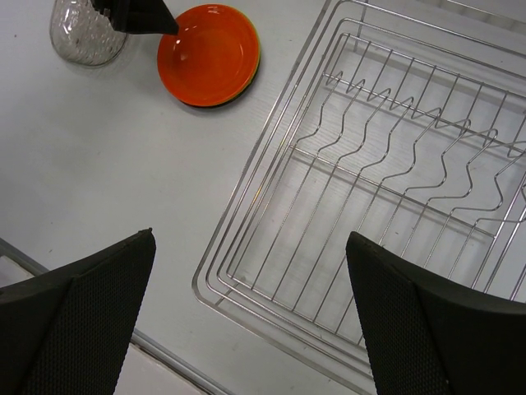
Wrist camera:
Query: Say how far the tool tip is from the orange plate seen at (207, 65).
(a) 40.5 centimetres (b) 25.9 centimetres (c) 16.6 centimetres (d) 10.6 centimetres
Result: a
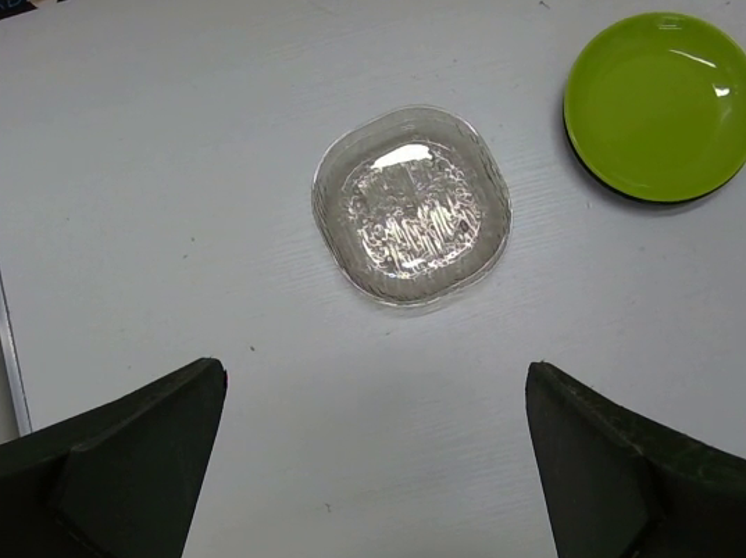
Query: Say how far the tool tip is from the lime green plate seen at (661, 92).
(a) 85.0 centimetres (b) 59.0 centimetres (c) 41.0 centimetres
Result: c
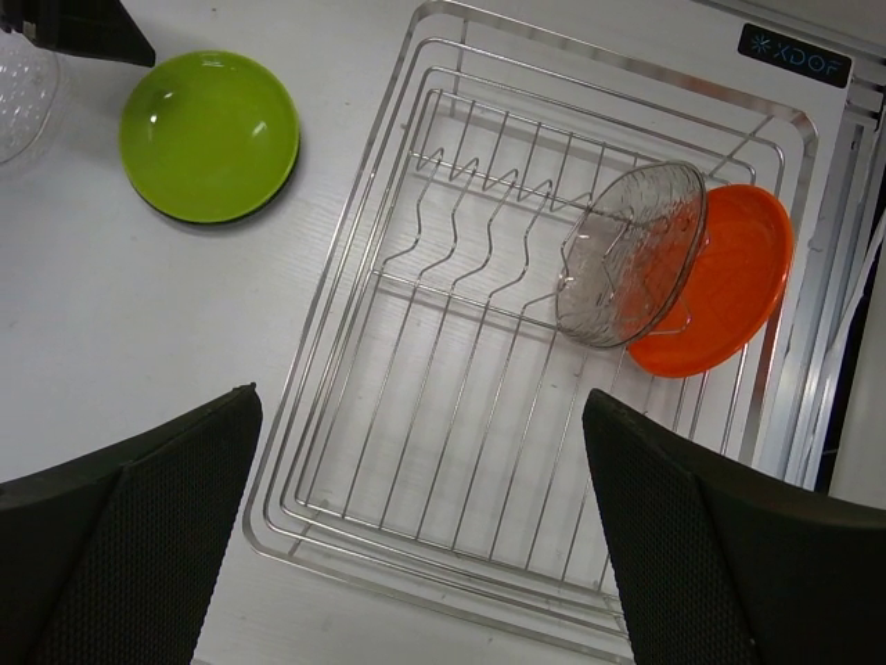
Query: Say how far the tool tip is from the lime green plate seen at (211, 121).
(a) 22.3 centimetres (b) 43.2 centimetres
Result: b
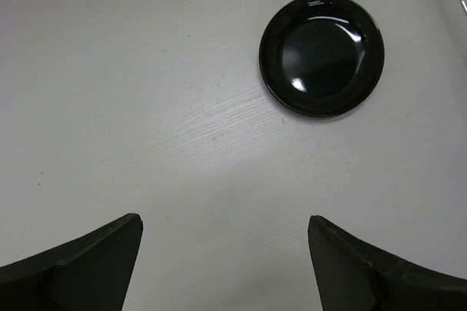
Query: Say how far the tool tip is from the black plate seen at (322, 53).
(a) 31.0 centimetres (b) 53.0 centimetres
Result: a
